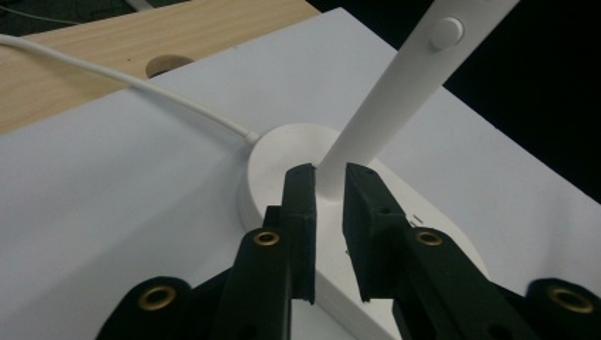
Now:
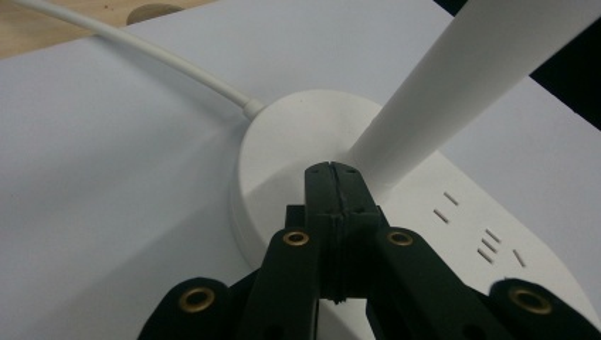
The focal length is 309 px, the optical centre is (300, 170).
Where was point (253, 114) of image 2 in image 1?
[252, 142]
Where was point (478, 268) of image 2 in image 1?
hidden
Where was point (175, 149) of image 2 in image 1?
[197, 169]
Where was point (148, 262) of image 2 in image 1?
[188, 246]
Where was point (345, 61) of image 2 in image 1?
[316, 97]
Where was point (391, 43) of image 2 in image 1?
[352, 80]
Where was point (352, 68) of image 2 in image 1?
[321, 102]
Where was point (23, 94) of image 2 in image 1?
[88, 134]
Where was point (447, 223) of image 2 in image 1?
hidden
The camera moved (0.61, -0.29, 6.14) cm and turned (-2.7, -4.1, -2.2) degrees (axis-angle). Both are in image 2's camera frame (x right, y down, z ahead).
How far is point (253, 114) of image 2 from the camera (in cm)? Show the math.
Same point in image 1: (252, 142)
Lens distortion: small
Without the rotation = (252, 142) rotated by (2.7, 4.1, 2.2) degrees = (276, 126)
Disparity in x = 276 - 253 = 23 px
Pixels from centre = 276 - 300 = -24 px
Depth = (focal length * move right - pixels from centre * move ahead) / disparity = (309 * 0.61 - (-24) * 6.14) / 23 = (188.49 - (-147.36)) / 23 = 335.85 / 23 = 14.6 cm
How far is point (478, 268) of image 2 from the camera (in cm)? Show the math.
Same point in image 1: hidden, so can't triangulate
Depth by eye: about 12.5 cm
